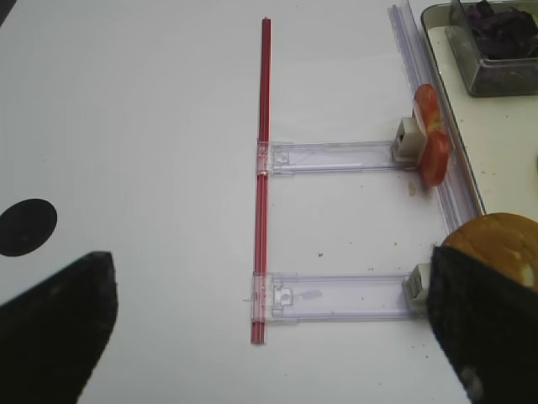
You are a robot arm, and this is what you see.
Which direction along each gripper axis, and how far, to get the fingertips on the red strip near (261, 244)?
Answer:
7 millimeters to the left, 112 millimeters down and 213 millimeters forward
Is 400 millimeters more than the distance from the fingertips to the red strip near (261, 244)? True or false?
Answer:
True
